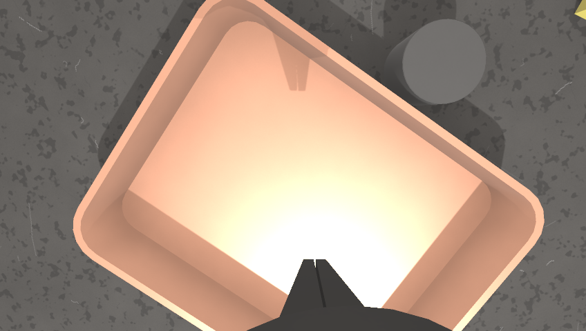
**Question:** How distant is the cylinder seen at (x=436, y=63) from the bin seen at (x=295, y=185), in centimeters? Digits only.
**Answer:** 11.6

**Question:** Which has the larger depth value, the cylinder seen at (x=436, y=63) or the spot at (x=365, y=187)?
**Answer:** spot at (x=365, y=187)

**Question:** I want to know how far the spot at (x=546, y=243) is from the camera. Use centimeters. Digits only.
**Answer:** 24.9

